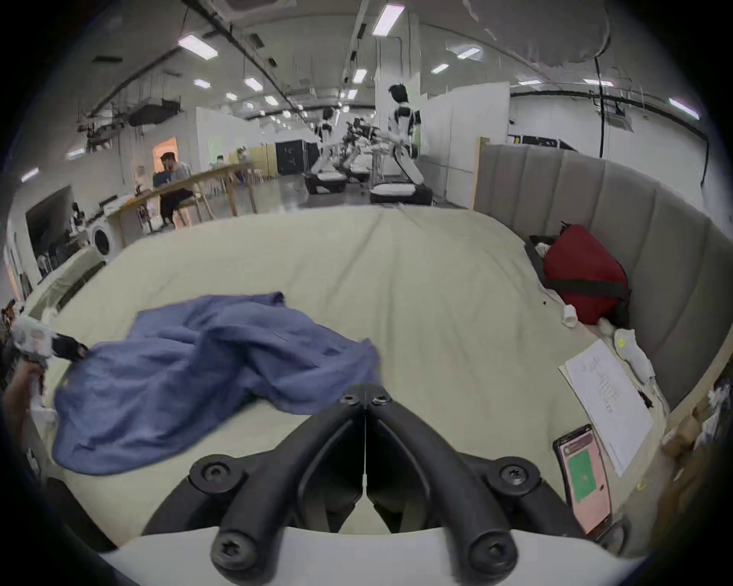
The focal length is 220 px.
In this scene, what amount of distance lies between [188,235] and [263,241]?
505 mm

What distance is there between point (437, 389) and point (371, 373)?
0.263 ft

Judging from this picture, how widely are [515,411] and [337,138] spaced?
12.567 feet

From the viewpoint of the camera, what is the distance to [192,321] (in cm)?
28.9

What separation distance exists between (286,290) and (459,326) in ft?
0.995

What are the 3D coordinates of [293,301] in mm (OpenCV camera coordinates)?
(-125, 13, 360)

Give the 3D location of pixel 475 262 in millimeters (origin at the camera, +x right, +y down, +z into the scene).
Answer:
(259, -74, 473)

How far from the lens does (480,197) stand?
0.847 m

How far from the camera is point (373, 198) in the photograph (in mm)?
2272

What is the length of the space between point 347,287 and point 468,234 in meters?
0.465

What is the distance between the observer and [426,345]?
282 millimetres

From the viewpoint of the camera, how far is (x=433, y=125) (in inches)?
102.56

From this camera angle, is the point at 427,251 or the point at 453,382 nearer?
the point at 453,382

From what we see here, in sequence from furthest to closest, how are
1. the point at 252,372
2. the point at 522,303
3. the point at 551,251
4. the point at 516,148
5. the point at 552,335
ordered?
the point at 516,148 > the point at 551,251 > the point at 522,303 > the point at 552,335 > the point at 252,372

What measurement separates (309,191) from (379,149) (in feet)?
4.471

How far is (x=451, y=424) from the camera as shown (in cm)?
19.1

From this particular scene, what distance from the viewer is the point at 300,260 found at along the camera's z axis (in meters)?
0.485

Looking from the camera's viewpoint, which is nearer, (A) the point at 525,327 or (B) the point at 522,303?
(A) the point at 525,327

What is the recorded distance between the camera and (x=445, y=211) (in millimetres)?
863

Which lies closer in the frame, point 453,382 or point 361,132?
point 453,382

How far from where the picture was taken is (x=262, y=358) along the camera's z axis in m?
0.220

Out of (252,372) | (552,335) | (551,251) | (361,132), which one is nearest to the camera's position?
(252,372)

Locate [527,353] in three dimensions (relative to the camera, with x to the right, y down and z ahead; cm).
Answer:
(23.9, 8.8, 25.6)
